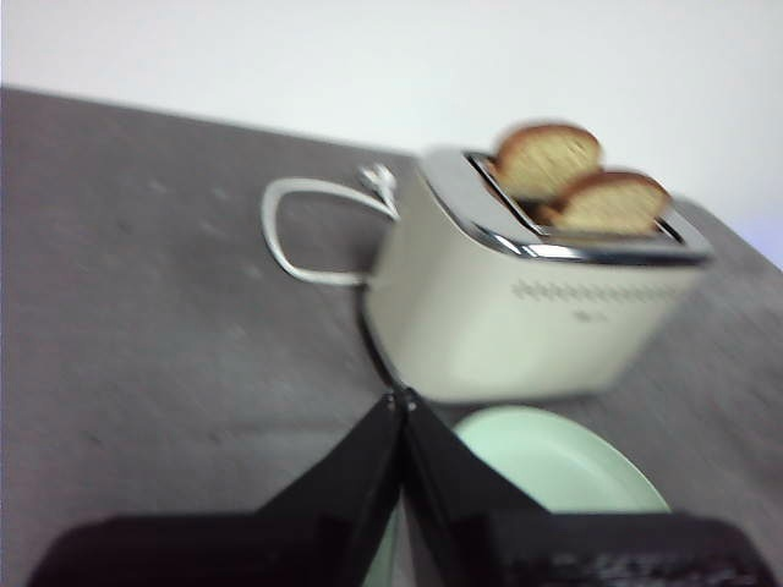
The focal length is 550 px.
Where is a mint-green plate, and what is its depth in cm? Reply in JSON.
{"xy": [564, 465], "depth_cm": 46.4}
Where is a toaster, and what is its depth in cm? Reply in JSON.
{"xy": [491, 305], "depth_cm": 38.9}
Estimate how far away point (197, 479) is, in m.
0.366
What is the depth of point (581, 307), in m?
0.419
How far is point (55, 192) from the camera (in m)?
0.548
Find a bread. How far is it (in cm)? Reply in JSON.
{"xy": [540, 158], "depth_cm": 44.7}
